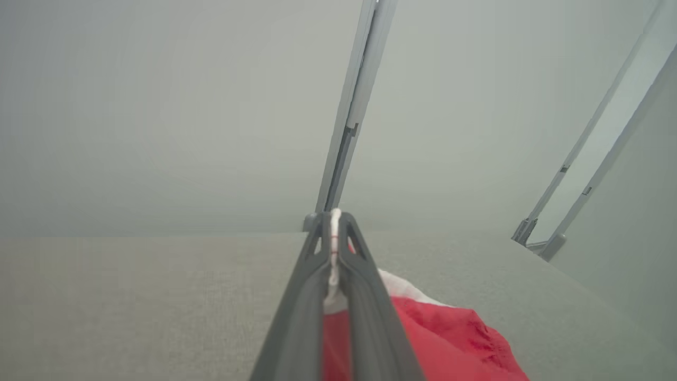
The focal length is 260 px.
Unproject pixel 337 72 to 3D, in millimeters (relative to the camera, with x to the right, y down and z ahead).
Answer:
(-3, -281, 566)

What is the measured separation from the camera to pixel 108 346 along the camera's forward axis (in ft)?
0.662

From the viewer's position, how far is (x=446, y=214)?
95.6cm

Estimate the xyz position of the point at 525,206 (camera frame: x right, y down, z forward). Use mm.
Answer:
(822, 26, 1126)

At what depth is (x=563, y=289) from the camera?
1.514ft

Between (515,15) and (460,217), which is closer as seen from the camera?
(515,15)

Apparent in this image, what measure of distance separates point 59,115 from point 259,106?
0.336 m

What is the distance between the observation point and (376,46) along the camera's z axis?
574mm

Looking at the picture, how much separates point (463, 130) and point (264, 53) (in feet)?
1.958

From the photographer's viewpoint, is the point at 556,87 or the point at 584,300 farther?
the point at 556,87

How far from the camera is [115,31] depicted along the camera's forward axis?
393 mm

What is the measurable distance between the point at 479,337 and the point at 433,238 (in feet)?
0.900

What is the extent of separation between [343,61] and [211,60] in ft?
0.863

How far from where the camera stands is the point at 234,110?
1.718 ft

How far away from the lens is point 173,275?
0.285 meters

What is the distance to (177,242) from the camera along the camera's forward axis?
0.341m

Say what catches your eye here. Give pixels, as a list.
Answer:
- white band (335, 248)

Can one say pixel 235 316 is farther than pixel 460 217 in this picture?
No
